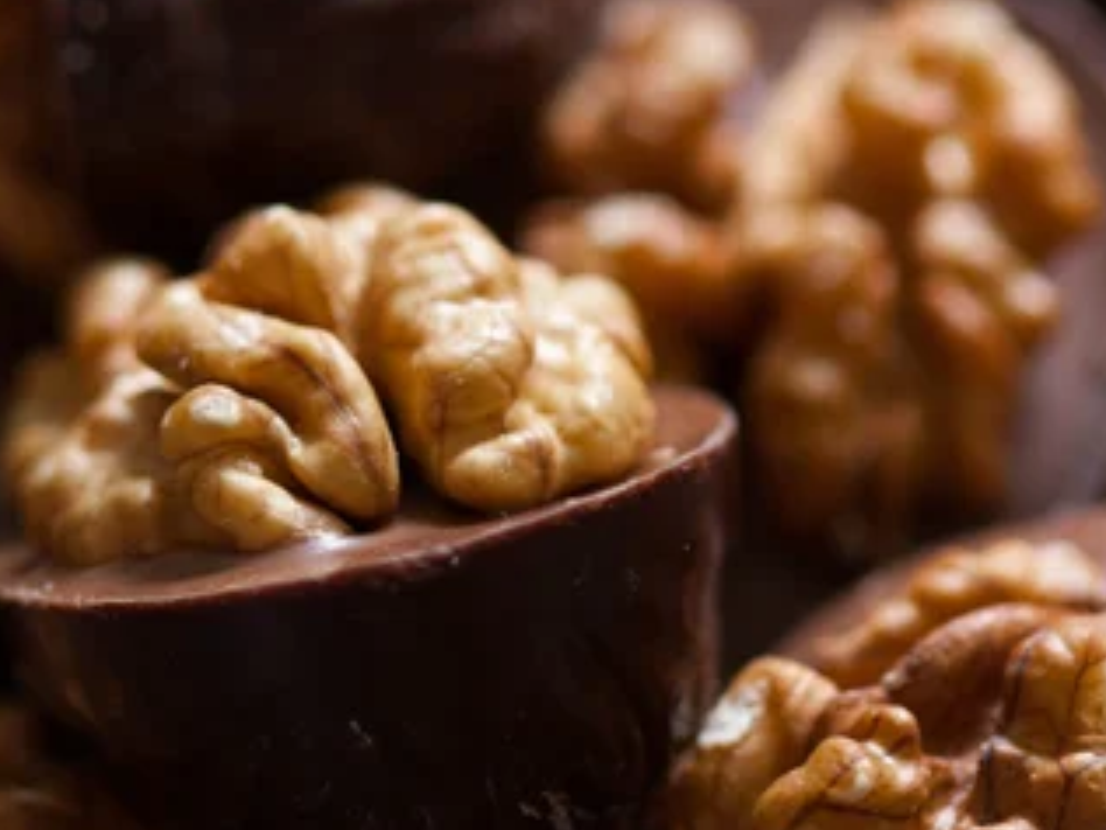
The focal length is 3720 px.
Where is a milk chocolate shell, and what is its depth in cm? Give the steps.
Location: (407, 684)
Edge pixels: (57, 712), (715, 642)
Apparent size = sqrt((715 - 57)^2 + (712 - 642)^2) = 662 px
Actual size ≈ 3.0 cm
Depth = focal length * actual size / apparent size = 3720 * 3.0 / 662 = 16.9 cm
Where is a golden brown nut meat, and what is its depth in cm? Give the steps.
Location: (320, 386)
Edge pixels: (12, 436), (642, 337)
Apparent size = sqrt((642 - 12)^2 + (436 - 337)^2) = 638 px
Actual size ≈ 3.0 cm
Depth = focal length * actual size / apparent size = 3720 * 3.0 / 638 = 17.5 cm
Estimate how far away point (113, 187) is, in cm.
20.2
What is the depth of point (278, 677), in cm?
16.6
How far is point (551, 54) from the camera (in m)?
0.210
